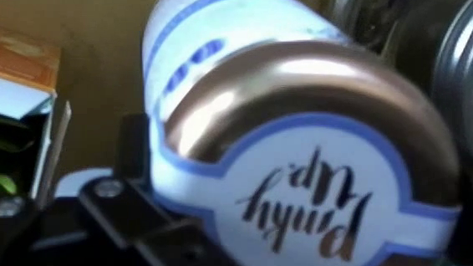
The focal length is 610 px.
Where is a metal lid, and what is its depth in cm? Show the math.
Location: (282, 79)
Opposite edges: (192, 88), (451, 135)
Span in pixels = sqrt((451 - 192)^2 + (135 - 88)^2) = 263 px
Actual span: about 5.5 cm
Distance from the camera = focal length * actual span / span in pixels = 610 * 5.5 / 263 = 12.8 cm
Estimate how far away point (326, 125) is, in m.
0.12
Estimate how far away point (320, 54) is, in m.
0.13
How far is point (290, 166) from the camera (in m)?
0.12
